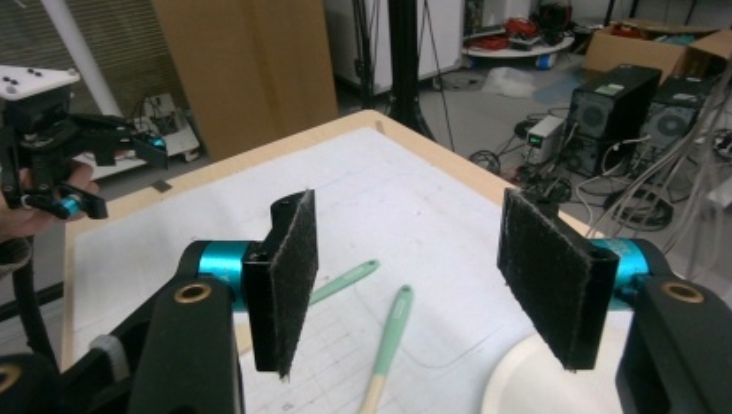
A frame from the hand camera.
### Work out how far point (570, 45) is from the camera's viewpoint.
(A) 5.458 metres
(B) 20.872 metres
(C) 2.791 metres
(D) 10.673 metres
(C)

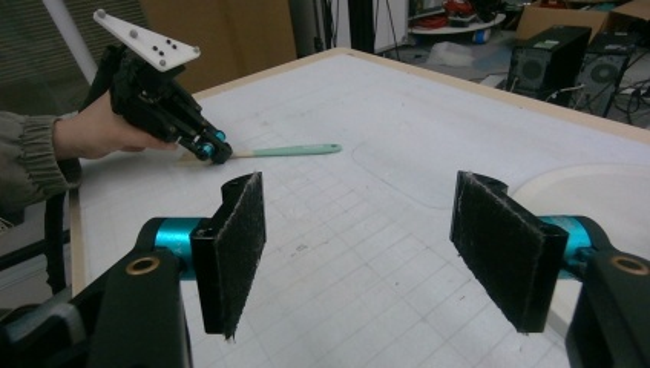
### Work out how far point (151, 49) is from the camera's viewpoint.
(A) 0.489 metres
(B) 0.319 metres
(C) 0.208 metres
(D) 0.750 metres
(B)

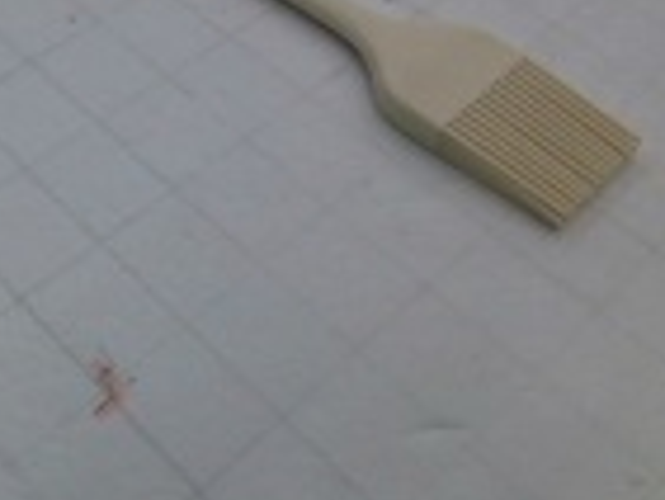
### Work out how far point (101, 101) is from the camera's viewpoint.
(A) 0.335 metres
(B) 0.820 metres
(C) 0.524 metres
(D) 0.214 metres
(D)

